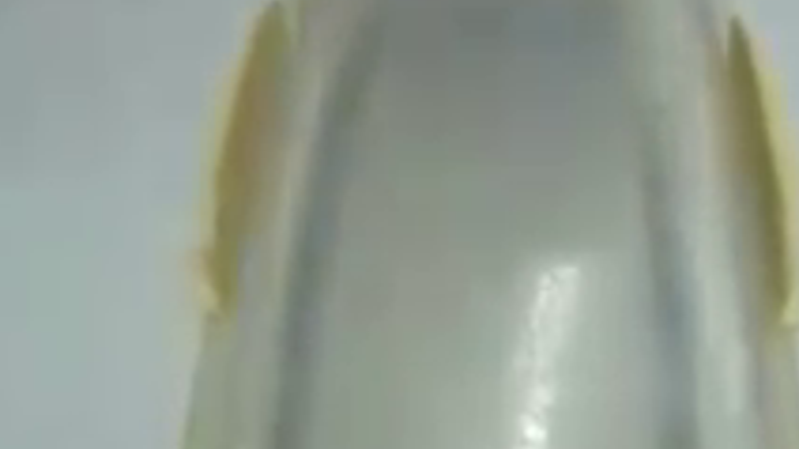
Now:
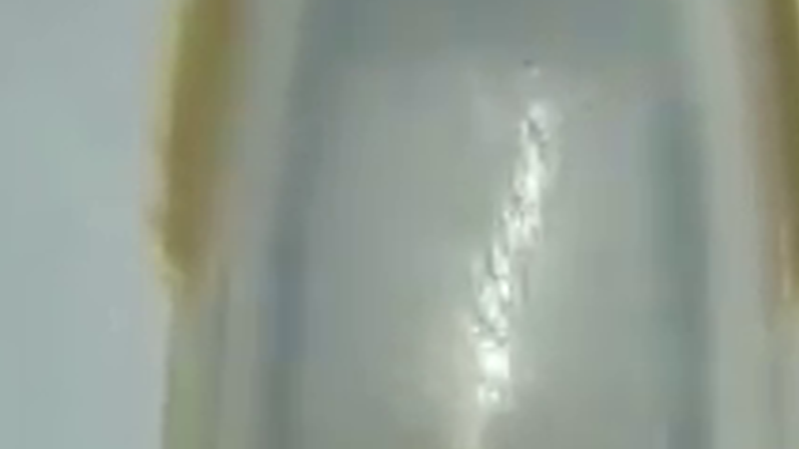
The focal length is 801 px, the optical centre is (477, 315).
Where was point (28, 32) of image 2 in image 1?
out of view
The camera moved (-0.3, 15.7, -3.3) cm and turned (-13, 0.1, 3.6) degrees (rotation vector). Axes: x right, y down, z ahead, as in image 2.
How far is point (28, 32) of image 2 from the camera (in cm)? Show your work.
In image 1: out of view, so can't triangulate
Depth ≈ 21.4 cm
